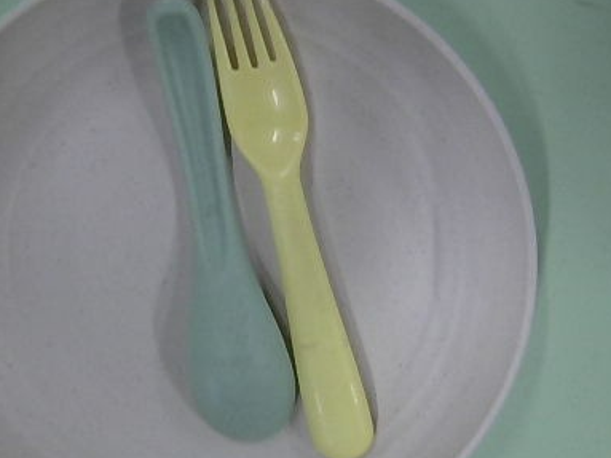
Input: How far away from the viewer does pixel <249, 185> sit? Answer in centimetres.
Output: 24.4cm
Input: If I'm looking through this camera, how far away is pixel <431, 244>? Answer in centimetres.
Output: 25.0cm
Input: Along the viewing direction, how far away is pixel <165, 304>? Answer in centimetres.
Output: 24.9cm
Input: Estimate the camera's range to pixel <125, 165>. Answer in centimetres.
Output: 24.1cm
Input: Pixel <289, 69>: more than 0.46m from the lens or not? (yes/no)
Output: No
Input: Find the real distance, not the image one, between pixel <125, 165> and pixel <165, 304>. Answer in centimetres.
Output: 4.8cm
